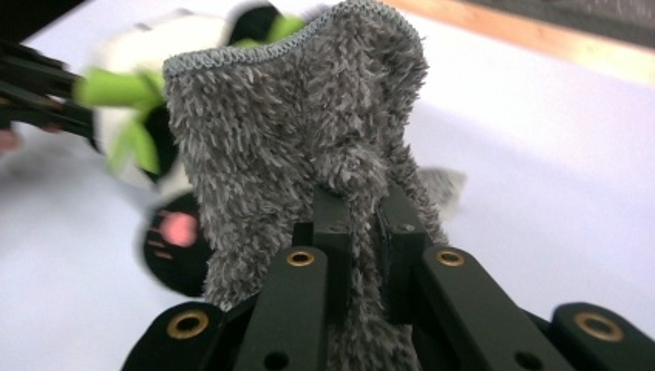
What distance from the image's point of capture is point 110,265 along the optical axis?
0.839ft

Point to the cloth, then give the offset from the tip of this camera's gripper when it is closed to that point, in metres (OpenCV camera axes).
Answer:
[302, 132], offset (-0.017, -0.024, 0.001)

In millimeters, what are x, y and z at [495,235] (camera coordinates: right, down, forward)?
(112, 34, 223)

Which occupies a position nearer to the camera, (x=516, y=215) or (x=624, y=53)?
(x=516, y=215)

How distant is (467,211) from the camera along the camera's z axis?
235 mm

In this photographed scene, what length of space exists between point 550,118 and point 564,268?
12.1 cm

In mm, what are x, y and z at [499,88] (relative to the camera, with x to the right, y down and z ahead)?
(147, -82, 284)

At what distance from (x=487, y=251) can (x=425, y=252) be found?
0.17m

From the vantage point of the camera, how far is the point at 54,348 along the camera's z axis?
23.1 cm

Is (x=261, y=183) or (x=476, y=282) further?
(x=261, y=183)

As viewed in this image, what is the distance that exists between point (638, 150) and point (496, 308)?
10.53 inches

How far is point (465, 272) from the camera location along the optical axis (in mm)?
68

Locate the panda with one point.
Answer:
[155, 139]

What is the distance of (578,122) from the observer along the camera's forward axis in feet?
0.84

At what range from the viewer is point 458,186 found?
24.5cm

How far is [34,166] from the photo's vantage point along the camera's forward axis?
324 millimetres

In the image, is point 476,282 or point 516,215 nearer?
point 476,282

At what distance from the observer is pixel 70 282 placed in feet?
0.83

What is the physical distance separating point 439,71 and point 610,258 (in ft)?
0.63
